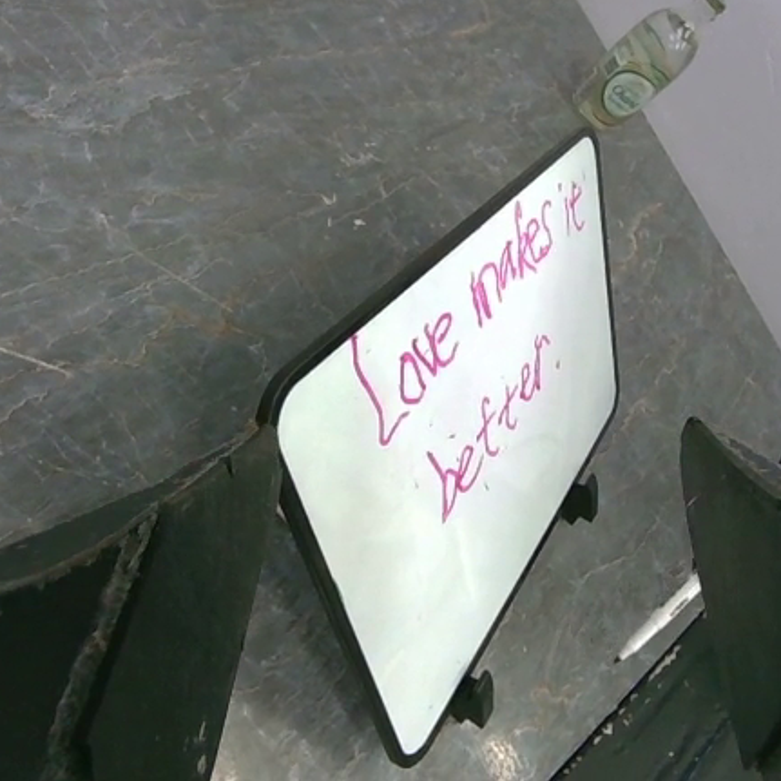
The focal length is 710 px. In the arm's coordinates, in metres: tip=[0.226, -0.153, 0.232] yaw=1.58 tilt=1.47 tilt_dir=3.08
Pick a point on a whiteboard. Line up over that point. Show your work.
Whiteboard: pixel (443, 421)
Spot straight below the gripper: (169, 631)
Gap right in the image ≈ 0.068 m
Gap up in the image ≈ 0.077 m
Image right, in the arm's axes = (cos(yaw), sin(yaw)) = (cos(1.58), sin(1.58)) = (-0.009, 1.000)
Image up, in the arm's axes = (-sin(yaw), cos(yaw)) = (-1.000, -0.009)
Move = gap right × image right + gap up × image up = 0.068 × (-0.009, 1.000) + 0.077 × (-1.000, -0.009) = (-0.078, 0.067) m
New position = tip + move = (0.226, -0.153) + (-0.078, 0.067) = (0.148, -0.086) m
Length of the move = √((-0.078)² + 0.067²) = 0.103 m
Already lined up (within 0.02 m)? 0.103 ≥ 0.02, so no
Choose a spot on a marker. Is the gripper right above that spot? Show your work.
Marker: pixel (627, 651)
Spot straight below the gripper: (169, 631)
Gap right in the image ≈ 0.276 m
Gap up in the image ≈ 0.019 m (as if seen from straight overhead; perspective puts the point's pixel below the landing spot)
Image right, in the arm's axes = (cos(yaw), sin(yaw)) = (cos(1.58), sin(1.58)) = (-0.009, 1.000)
Image up, in the arm's axes = (-sin(yaw), cos(yaw)) = (-1.000, -0.009)
Move = gap right × image right + gap up × image up = 0.276 × (-0.009, 1.000) + 0.019 × (-1.000, -0.009) = (-0.021, 0.276) m
New position = tip + move = (0.226, -0.153) + (-0.021, 0.276) = (0.205, 0.123) m
Length of the move = √((-0.021)² + 0.276²) = 0.277 m
Lined up (within 0.02 m)? 0.277 ≥ 0.02, so no
